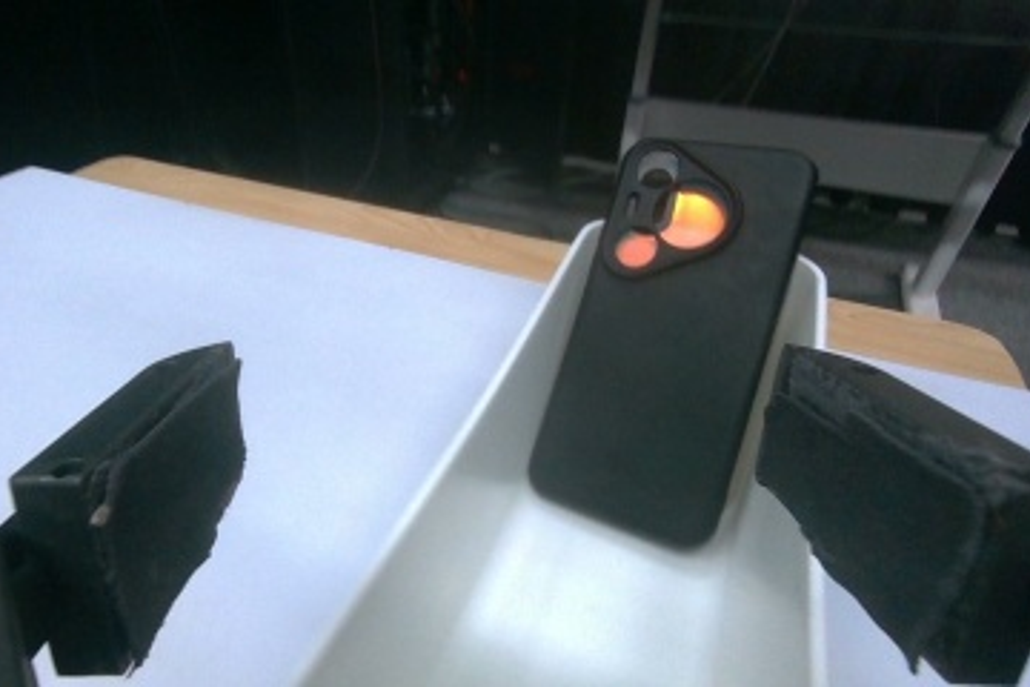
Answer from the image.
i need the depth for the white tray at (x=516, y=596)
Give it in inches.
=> Around 9.4 inches.
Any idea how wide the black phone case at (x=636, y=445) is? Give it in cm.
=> Around 7.3 centimetres.
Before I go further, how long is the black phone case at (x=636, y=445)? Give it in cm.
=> Around 16.2 centimetres.
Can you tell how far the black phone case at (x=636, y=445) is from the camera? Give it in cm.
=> Around 25.2 centimetres.
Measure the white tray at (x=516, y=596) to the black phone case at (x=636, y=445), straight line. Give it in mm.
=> Around 77 millimetres.
